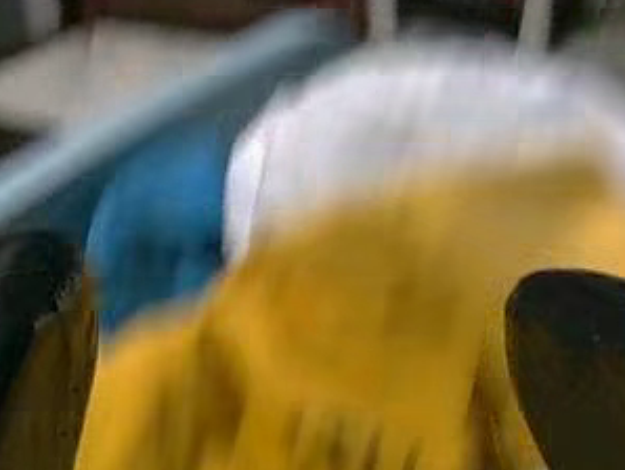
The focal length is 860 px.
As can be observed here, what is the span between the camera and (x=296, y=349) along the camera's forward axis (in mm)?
243

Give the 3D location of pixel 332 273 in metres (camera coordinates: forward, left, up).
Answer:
(0.235, -0.005, -0.011)

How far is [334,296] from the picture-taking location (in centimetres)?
23.5

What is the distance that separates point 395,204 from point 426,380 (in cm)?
4.8

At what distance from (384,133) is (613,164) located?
0.086 m

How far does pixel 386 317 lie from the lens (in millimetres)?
228

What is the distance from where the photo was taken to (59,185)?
1.117 feet

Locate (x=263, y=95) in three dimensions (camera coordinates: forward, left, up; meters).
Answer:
(0.430, 0.026, 0.071)

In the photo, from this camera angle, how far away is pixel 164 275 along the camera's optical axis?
317 millimetres

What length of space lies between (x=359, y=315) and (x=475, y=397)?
1.46 inches

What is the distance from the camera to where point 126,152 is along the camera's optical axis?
1.191 feet

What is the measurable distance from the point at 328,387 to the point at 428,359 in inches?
1.18

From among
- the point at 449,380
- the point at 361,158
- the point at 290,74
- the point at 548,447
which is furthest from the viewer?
the point at 290,74

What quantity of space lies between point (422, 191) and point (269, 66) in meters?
0.220

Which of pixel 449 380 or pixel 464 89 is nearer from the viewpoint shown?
pixel 449 380

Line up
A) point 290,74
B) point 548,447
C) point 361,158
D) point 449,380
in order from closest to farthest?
1. point 548,447
2. point 449,380
3. point 361,158
4. point 290,74

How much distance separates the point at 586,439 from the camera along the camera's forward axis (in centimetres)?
8.6

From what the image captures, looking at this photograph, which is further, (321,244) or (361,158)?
(361,158)

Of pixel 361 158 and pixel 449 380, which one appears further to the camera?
pixel 361 158

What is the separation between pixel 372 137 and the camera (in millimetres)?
334

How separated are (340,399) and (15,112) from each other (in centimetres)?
79.8

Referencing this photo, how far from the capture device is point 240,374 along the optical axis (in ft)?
0.787

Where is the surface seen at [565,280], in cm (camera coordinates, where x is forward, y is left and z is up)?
(9.8, -2.9, -0.5)
